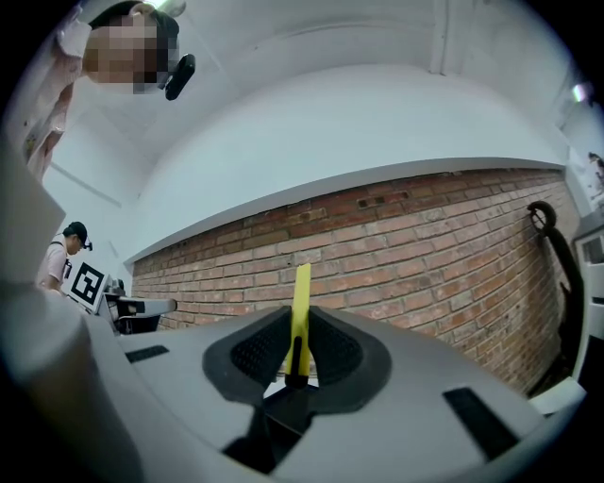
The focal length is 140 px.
Depth to the utility knife @ (302, 306), please. Answer in millimeters. Leave out the unit.
110

Depth to the spot at (290, 333), please. Answer in millimeters. Leave out the unit.
100

Depth to the spot at (228, 266), please. Answer in millimeters. Leave out the unit.
633

Depth to the spot at (328, 151), please. Answer in millimeters. Leave out the unit.
503

Depth to the spot at (186, 304), please. Answer in millimeters. Leave out the unit.
638

